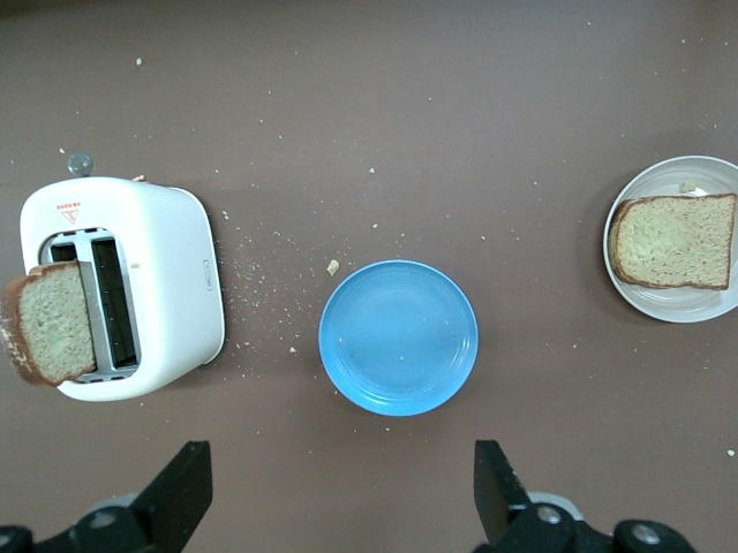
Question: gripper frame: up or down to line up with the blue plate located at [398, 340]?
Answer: down

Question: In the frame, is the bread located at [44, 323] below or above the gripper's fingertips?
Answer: Above

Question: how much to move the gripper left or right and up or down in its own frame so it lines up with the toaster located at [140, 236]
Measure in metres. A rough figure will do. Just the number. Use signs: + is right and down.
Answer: [-0.21, -0.08]

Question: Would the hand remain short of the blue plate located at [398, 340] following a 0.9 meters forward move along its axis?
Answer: No

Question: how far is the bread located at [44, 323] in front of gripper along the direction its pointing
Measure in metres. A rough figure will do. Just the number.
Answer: 0.22

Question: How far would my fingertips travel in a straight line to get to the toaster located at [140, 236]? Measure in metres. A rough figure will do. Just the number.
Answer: 0.35

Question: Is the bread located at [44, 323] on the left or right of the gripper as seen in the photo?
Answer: left

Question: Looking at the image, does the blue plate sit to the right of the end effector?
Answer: Yes

